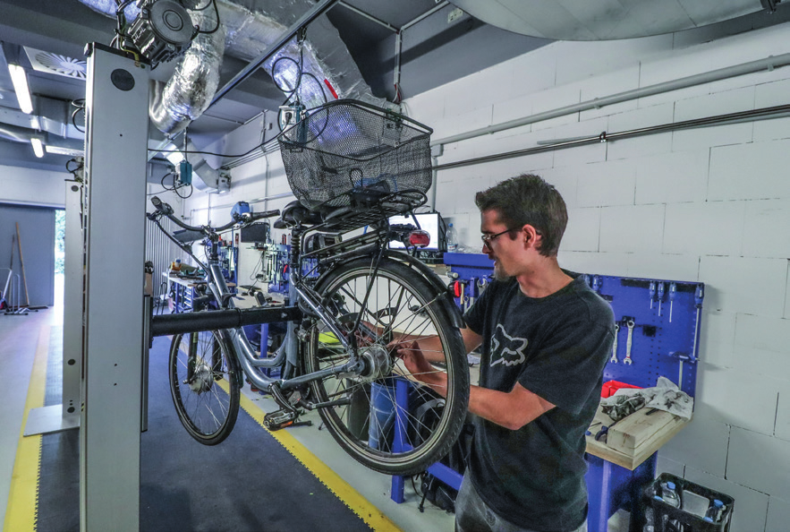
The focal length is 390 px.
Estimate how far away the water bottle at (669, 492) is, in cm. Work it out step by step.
Edges: (671, 481), (671, 505)
Real size ≈ 10.3 cm
Size in pixels = 505 - 481 = 24 px
Depth = focal length · real size / size in pixels = 390 · 10.3 / 24 = 167.4 cm
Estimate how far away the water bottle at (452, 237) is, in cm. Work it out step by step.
Edges: (451, 222), (453, 252)
Real size ≈ 23.5 cm
Size in pixels = √((453 - 451)² + (252 - 222)²) = 30 px
Depth = focal length · real size / size in pixels = 390 · 23.5 / 30 = 305.5 cm
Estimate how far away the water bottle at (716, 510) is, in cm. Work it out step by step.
Edges: (720, 499), (711, 522)
Real size ≈ 9.7 cm
Size in pixels = √((720 - 711)² + (522 - 499)²) = 25 px
Depth = focal length · real size / size in pixels = 390 · 9.7 / 25 = 151.3 cm
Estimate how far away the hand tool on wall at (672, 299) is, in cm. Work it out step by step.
Edges: (673, 282), (670, 322)
Real size ≈ 19.8 cm
Size in pixels = √((673 - 670)² + (322 - 282)²) = 40 px
Depth = focal length · real size / size in pixels = 390 · 19.8 / 40 = 193.1 cm
